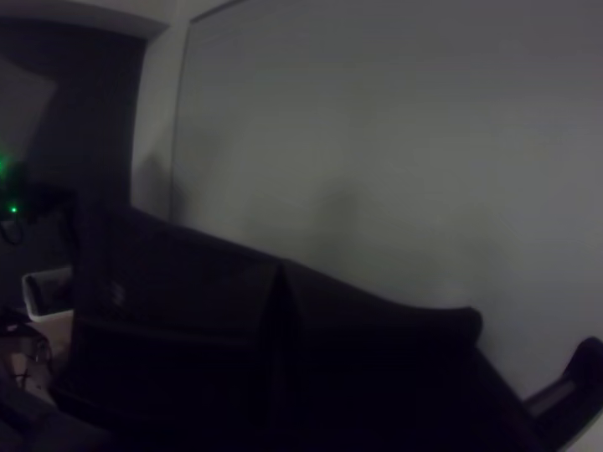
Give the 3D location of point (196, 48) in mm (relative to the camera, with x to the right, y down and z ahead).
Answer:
(-479, -809, 1072)

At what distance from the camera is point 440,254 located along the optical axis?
0.675 metres

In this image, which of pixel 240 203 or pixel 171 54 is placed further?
pixel 171 54

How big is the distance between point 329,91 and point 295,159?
0.774 ft

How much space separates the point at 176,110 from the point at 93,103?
0.633 m

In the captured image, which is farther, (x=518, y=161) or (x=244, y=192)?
(x=244, y=192)

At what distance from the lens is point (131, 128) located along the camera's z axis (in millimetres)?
1436

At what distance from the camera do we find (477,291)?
0.631 meters

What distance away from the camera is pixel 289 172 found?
35.12 inches

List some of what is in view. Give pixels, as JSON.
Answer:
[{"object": "shirt", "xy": [189, 277]}]

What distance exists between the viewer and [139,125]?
4.599 feet

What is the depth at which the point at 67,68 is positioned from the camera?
104.4cm

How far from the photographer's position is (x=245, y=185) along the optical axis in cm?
99.7

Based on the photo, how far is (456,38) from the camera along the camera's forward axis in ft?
1.828

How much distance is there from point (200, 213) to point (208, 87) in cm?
53.3

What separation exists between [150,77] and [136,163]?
0.513 m

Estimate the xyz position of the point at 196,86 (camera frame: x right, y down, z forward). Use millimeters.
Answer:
(-457, -602, 1089)

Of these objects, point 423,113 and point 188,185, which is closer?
point 423,113
